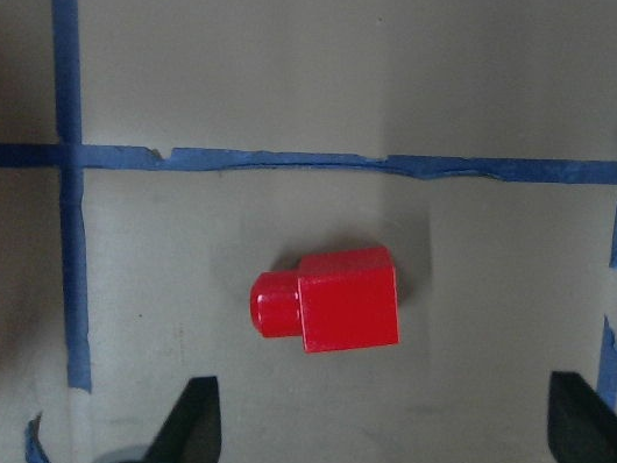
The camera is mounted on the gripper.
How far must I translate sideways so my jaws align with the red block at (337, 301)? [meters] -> left 0.013 meters
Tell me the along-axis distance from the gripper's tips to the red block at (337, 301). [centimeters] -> 4.4 centimeters
